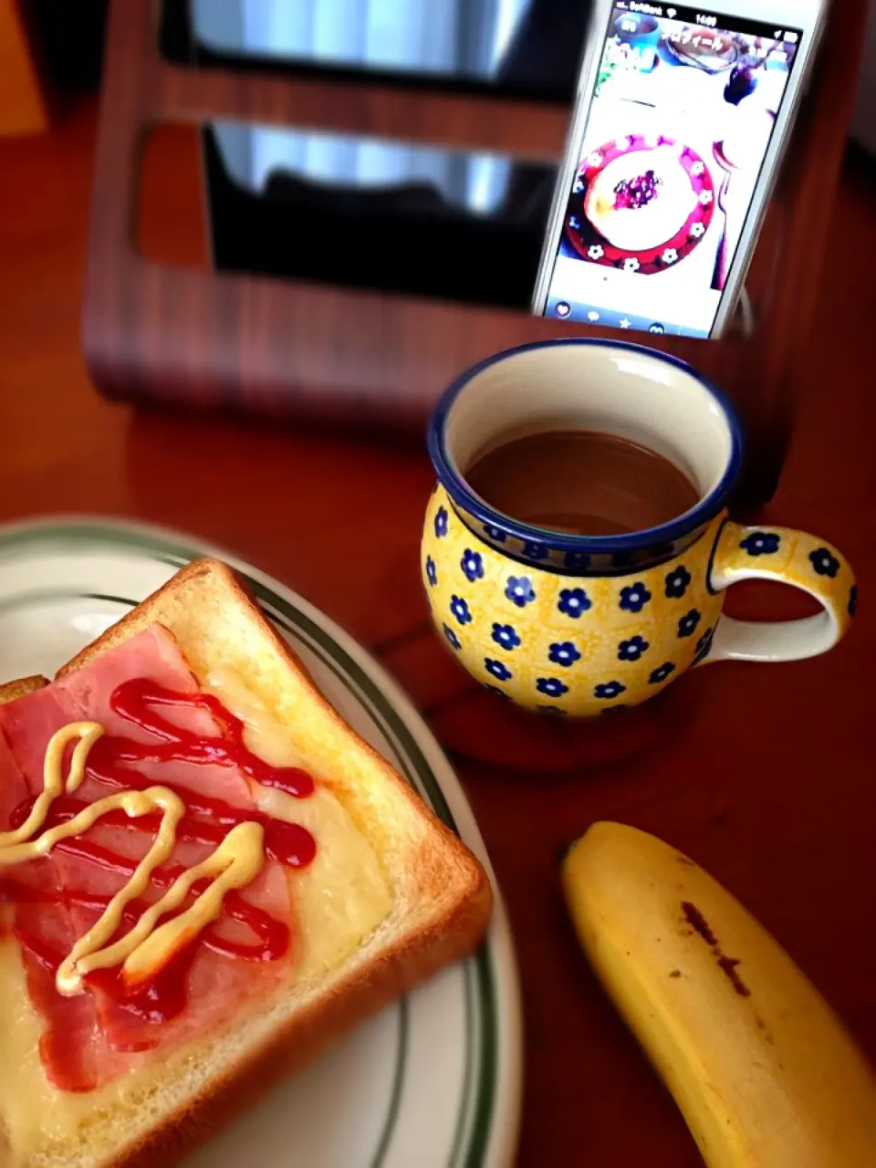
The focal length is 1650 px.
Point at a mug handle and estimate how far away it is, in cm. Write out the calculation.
Location: (784, 569)
Edges: (717, 538), (839, 641)
Apparent size = sqrt((839 - 717)**2 + (641 - 538)**2) = 160 px
True size ~ 4.2 cm
Distance from the camera = focal length * true size / apparent size = 1650 * 4.2 / 160 = 43.3 cm
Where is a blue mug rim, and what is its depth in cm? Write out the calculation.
Location: (558, 537)
Edges: (430, 451), (741, 474)
Apparent size = sqrt((741 - 430)**2 + (474 - 451)**2) = 312 px
True size ~ 8.0 cm
Distance from the camera = focal length * true size / apparent size = 1650 * 8.0 / 312 = 42.3 cm
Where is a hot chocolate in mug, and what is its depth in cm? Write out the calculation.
Location: (614, 580)
Edges: (429, 437), (814, 654)
Apparent size = sqrt((814 - 429)**2 + (654 - 437)**2) = 442 px
True size ~ 12.0 cm
Distance from the camera = focal length * true size / apparent size = 1650 * 12.0 / 442 = 44.8 cm
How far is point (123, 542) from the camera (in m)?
0.508
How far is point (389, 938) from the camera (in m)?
0.432
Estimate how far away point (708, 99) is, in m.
0.487
